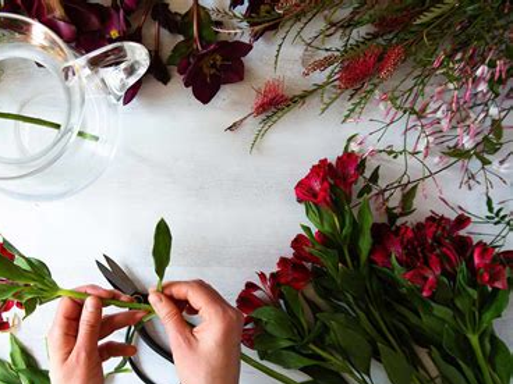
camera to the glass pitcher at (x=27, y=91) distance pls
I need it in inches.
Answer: 37.9 inches, roughly.
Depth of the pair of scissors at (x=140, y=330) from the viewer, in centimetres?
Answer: About 99.2 centimetres from the camera.
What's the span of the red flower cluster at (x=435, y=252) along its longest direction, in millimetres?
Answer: Roughly 129 millimetres at its longest.
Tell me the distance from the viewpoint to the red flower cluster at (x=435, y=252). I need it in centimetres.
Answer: That's 90.2 centimetres.
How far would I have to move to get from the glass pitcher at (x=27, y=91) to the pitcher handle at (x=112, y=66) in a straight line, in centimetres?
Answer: I'd say 10.6 centimetres.
